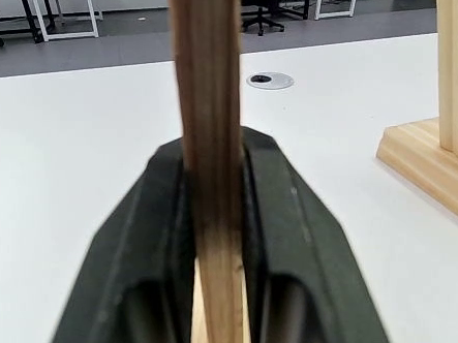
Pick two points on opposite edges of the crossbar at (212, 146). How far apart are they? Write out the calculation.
Actual span ≈ 1.3 cm
Edge pixels: (183, 149), (242, 144)
Span in the image = √((242 − 183)² + (149 − 144)²) = 59 px
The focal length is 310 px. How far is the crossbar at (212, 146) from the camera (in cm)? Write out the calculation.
Depth = focal length × actual span ÷ span in the image = 310 × 1.3 ÷ 59 = 6.8 cm
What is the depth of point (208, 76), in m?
0.062
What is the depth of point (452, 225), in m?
0.160
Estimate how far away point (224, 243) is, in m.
0.076
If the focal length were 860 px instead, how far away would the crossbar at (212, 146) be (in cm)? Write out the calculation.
Depth = focal length × actual span ÷ span in the image = 860 × 1.3 ÷ 59 = 18.9 cm
